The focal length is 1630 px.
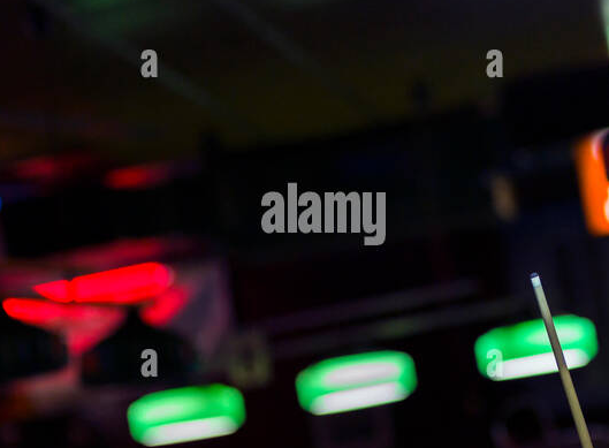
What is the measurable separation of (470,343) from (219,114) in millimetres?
3076

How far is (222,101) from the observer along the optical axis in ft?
28.4

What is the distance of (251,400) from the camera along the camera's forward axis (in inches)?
447

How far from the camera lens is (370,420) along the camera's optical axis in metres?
11.3

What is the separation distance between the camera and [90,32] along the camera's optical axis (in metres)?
6.93

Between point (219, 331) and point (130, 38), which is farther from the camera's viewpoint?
point (219, 331)

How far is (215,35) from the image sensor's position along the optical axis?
23.8ft

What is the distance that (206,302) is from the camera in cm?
1097

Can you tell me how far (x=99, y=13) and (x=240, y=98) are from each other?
6.53ft

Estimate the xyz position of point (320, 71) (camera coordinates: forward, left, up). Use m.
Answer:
(8.24, -0.08, 0.77)

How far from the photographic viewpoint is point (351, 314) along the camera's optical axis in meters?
11.1

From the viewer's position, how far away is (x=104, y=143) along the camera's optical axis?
9.41 metres

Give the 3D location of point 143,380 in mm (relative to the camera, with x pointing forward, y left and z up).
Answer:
(7063, 701, -681)

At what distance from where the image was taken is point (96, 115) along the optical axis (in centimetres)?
869

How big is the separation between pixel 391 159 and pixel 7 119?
240cm

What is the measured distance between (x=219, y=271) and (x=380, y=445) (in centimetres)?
168

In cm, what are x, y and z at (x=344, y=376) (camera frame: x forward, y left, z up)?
(1019, -25, -96)

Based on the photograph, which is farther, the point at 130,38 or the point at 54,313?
the point at 54,313

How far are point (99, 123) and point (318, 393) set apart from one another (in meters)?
2.41

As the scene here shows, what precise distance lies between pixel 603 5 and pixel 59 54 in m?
2.53
